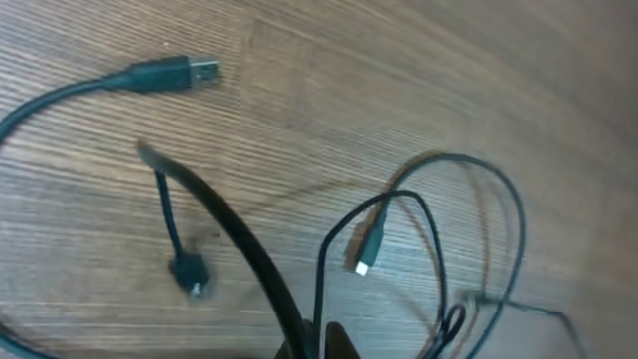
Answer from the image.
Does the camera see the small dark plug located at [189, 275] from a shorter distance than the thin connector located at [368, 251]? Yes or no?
Yes
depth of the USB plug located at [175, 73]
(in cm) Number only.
18.4
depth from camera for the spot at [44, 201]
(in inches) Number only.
6.7
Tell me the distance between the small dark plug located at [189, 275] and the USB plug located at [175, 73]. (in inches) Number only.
3.7
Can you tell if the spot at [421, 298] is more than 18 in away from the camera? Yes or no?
No
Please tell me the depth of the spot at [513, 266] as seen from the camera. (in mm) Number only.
322
